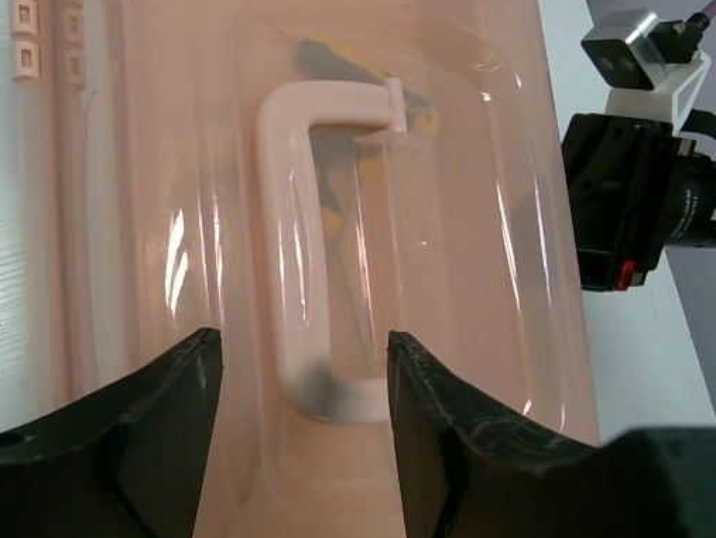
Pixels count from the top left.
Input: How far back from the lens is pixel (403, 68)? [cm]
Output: about 22.8 centimetres
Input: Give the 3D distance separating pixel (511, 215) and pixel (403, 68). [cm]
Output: about 7.8 centimetres
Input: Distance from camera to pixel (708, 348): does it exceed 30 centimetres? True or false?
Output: true
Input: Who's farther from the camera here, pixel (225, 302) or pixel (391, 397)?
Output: pixel (225, 302)
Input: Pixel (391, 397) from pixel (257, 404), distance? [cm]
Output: about 6.0 centimetres
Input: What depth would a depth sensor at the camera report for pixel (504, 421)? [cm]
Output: about 8.6 centimetres
